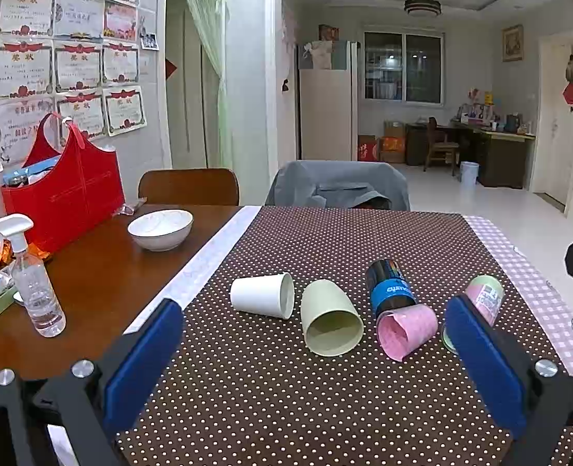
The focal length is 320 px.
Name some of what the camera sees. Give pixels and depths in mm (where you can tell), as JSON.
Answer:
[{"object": "grey jacket", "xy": [337, 184], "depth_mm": 1148}, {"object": "white paper cup", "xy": [262, 296], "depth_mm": 476}, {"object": "pale green cup", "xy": [330, 319]}, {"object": "small pink cup", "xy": [407, 331], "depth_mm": 379}, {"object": "spray bottle", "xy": [33, 278]}, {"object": "red bag", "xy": [64, 189], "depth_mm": 745}]

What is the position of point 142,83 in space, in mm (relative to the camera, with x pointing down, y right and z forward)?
(-716, -724, 1338)

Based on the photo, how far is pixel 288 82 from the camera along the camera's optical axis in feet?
10.04

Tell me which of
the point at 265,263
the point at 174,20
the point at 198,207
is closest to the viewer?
the point at 265,263

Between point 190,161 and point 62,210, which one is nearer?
point 62,210

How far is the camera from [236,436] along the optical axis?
30.1 centimetres

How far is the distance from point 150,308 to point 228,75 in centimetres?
228.6

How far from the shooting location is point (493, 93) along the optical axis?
3.98m

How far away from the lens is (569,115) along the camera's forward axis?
2.44 m

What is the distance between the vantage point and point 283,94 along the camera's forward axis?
2.77m

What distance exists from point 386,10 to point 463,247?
4.99 m

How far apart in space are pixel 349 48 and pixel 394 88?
150.5 cm

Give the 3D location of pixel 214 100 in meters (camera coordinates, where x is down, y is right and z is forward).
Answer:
(-1.046, -0.589, 2.350)

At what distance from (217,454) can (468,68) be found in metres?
5.62

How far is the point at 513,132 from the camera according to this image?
3.20 m

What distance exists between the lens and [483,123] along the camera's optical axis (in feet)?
12.53

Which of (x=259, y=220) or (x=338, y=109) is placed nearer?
(x=259, y=220)

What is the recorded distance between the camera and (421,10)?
2.90 metres
